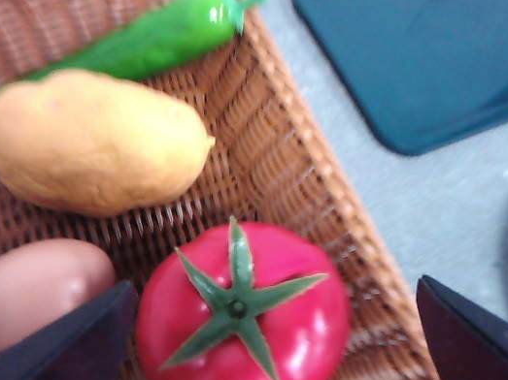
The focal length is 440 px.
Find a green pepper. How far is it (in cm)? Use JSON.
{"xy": [149, 41], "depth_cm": 22.2}
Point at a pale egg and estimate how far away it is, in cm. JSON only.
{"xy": [32, 289], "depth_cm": 17.0}
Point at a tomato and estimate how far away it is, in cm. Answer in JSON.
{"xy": [243, 320], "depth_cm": 15.0}
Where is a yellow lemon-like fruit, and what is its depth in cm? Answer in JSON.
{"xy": [96, 141], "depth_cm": 18.1}
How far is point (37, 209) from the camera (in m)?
0.221
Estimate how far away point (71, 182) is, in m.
0.183
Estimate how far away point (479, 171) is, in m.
0.294
